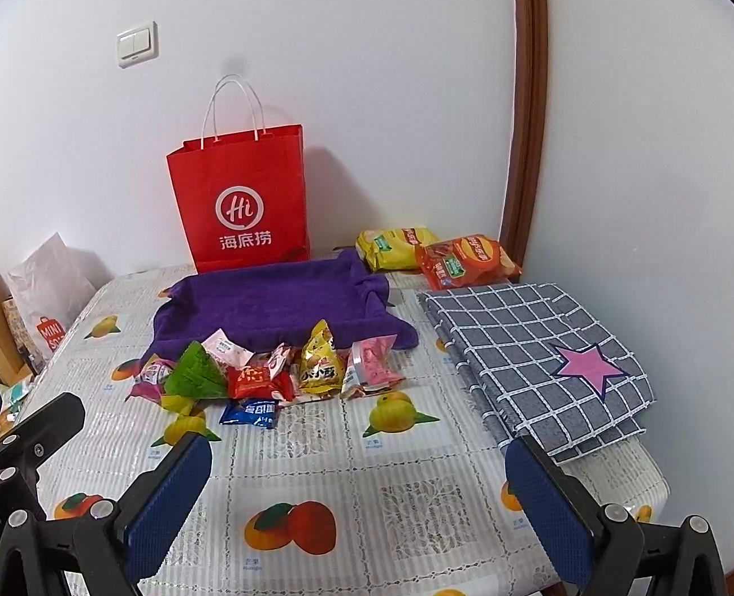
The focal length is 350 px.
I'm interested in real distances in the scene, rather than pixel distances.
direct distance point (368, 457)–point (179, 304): 401 mm.
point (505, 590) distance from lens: 197 mm.
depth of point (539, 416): 323 mm.
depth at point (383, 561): 228 mm.
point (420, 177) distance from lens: 714 mm.
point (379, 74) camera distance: 581 mm.
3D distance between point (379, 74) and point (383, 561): 747 mm.
